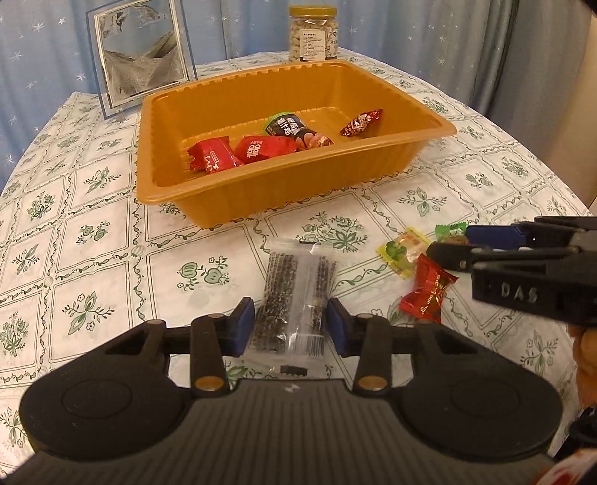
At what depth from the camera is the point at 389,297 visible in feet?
0.58

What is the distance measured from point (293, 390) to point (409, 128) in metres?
0.28

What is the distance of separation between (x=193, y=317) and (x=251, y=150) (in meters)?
0.16

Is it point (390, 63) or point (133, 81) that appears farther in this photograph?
point (390, 63)

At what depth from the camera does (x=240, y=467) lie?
3.6 cm

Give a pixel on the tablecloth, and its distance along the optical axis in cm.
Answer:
[93,238], 21.1 cm

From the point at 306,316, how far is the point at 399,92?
25.9 centimetres

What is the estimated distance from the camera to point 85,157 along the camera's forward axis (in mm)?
297

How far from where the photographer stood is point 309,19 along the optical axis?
1.343ft

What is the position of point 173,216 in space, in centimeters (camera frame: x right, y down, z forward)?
(-10.3, -1.7, 22.8)

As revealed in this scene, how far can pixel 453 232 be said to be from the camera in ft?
0.68

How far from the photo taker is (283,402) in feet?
0.18

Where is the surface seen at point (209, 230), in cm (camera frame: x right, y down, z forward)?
(-6.6, -0.5, 21.8)

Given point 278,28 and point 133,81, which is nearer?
point 133,81

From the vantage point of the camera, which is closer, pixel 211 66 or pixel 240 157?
pixel 240 157

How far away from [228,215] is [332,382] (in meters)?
0.17

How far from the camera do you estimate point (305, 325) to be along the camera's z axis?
14.2 centimetres

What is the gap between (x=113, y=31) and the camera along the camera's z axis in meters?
0.30

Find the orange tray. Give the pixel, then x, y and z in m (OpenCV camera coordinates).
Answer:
[299, 193], at (0.006, -0.035, 0.225)
